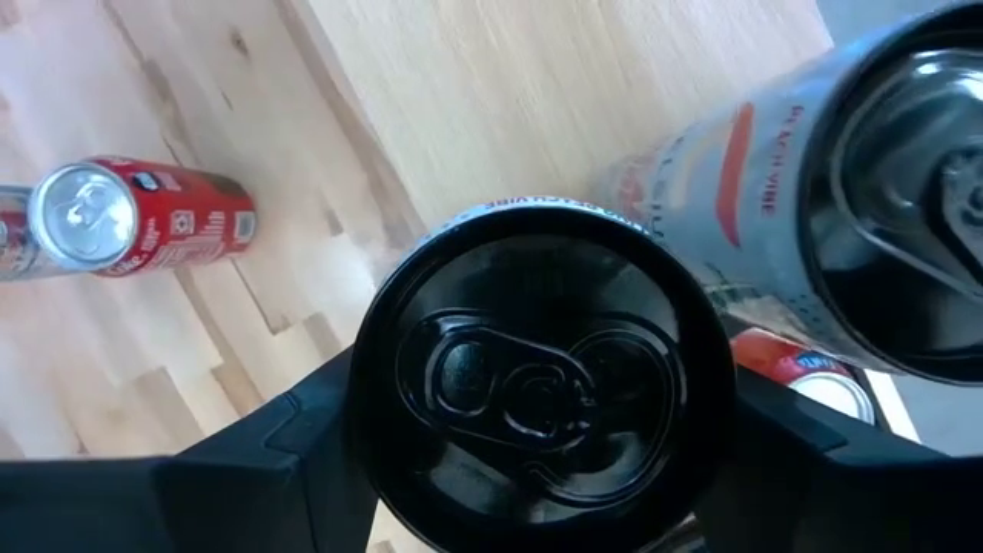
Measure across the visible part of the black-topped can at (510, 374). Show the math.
Actual span: about 5.8 cm
Endpoints: (352, 374), (733, 374)
Span in the image = 733 - 352 = 381 px
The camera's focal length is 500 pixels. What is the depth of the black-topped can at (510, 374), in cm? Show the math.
Depth = focal length * actual span / span in the image = 500 * 5.8 / 381 = 7.6 cm
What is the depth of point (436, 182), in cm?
22.6
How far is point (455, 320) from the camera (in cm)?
7.3
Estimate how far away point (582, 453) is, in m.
0.073
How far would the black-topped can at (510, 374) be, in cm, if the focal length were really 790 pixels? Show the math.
Depth = focal length * actual span / span in the image = 790 * 5.8 / 381 = 12.0 cm
